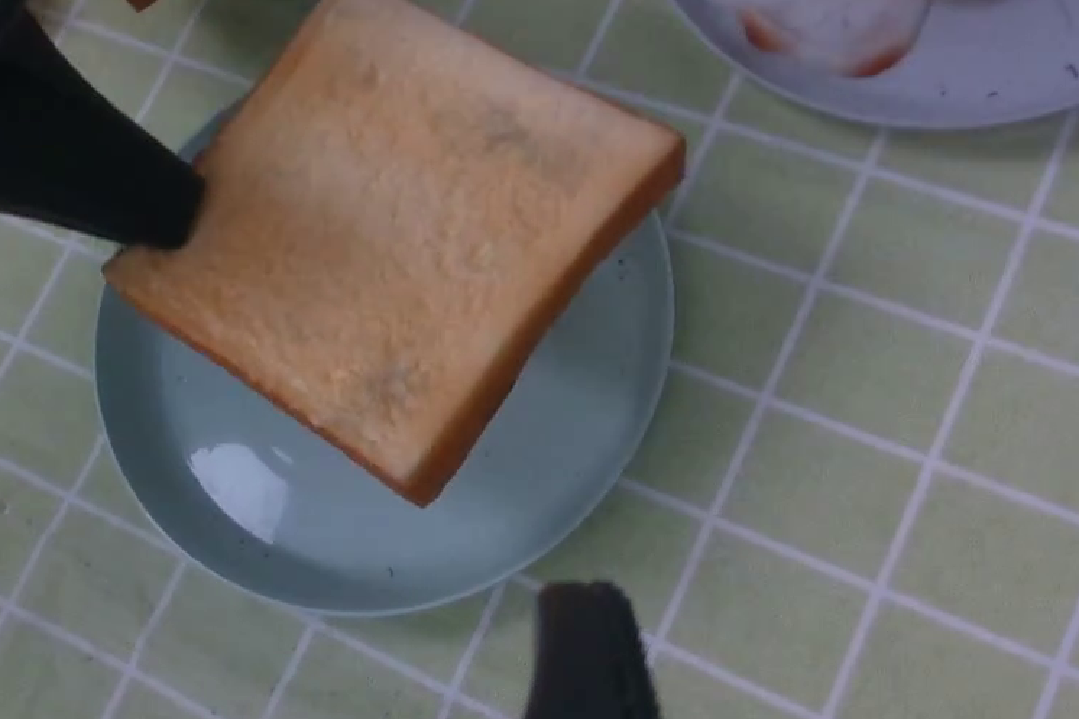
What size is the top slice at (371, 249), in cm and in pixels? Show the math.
Actual span ≈ 11.2 cm
Endpoints: (261, 394), (516, 60)
Apparent span = √((516 − 261)² + (394 − 60)²) = 420 px
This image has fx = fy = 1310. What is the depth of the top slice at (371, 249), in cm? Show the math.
Depth = focal length × actual span ÷ apparent span = 1310 × 11.2 ÷ 420 = 34.9 cm
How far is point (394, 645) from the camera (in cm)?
39.6
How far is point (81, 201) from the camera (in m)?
0.338
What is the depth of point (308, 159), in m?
0.361
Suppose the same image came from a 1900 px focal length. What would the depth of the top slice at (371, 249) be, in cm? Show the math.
Depth = focal length × actual span ÷ apparent span = 1900 × 11.2 ÷ 420 = 50.7 cm
